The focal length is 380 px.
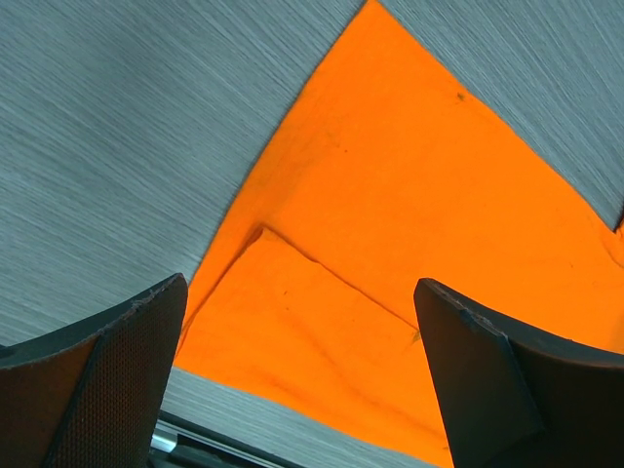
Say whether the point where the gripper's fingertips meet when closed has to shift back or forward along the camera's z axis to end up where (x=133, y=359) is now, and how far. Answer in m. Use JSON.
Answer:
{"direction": "back", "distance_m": 0.049}

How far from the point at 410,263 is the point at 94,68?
0.28m

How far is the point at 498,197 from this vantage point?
353 mm

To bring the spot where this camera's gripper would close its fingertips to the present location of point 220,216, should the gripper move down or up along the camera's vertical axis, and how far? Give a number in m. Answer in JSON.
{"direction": "up", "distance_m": 0.032}

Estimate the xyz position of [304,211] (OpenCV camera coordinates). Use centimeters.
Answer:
(-0.6, -1.9, 29.7)

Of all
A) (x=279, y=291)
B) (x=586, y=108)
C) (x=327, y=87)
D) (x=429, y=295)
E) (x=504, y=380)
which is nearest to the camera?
(x=504, y=380)

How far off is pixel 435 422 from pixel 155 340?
0.36m

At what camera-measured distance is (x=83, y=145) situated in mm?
243

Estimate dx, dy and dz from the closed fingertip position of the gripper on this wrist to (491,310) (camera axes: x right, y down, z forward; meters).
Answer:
(0.052, 0.002, -0.047)

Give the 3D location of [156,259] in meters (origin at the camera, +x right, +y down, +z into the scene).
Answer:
(-0.112, 0.017, 0.273)

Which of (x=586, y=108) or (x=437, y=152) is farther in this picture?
(x=586, y=108)

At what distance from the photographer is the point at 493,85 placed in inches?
12.87

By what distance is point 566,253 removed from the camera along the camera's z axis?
1.296 ft

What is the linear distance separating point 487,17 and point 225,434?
41.0 centimetres

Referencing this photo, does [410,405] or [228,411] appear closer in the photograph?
[228,411]

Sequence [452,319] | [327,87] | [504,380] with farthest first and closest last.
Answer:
1. [327,87]
2. [452,319]
3. [504,380]

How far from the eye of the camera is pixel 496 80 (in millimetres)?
327

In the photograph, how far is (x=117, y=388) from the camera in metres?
0.09

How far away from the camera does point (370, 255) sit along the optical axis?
0.32m

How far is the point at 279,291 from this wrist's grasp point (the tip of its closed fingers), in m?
0.16

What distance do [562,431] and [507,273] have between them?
34.4 cm

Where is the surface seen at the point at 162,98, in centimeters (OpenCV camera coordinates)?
(-10.0, -9.1, 25.1)

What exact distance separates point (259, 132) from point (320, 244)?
0.10 metres

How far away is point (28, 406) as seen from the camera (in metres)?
0.06

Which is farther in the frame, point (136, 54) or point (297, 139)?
point (297, 139)

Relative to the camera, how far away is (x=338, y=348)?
33.5 centimetres

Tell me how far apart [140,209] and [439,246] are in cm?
24.7
